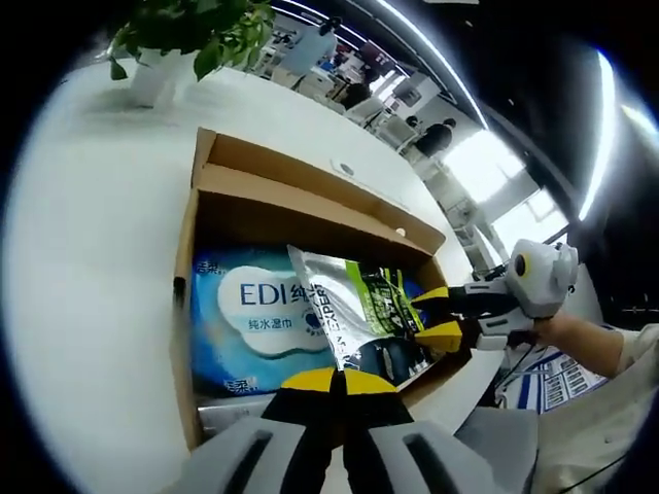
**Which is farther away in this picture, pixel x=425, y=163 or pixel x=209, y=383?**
pixel x=425, y=163

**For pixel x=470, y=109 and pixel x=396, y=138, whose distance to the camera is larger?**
pixel x=470, y=109

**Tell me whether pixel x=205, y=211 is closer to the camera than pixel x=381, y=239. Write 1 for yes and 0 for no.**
1

